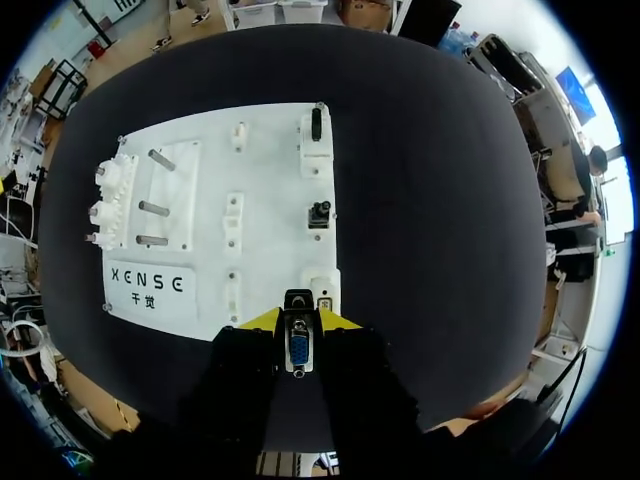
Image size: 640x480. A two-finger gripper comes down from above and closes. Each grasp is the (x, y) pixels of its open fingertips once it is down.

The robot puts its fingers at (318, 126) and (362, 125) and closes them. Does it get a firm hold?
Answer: No

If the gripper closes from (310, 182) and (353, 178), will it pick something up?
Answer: No

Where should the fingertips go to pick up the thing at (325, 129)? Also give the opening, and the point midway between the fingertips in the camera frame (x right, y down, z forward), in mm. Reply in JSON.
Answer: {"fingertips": [[294, 135], [334, 134]], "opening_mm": 36, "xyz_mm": [6, -88, 174]}

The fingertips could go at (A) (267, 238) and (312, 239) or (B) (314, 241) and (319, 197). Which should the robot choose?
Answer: B

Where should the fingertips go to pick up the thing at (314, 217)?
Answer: [[295, 220], [339, 219]]

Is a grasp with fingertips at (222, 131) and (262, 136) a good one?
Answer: Yes

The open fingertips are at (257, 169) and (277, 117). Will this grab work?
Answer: No

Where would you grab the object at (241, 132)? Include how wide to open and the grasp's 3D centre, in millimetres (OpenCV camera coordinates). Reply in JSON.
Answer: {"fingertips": [[225, 138], [255, 140]], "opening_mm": 35, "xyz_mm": [-70, -97, 194]}

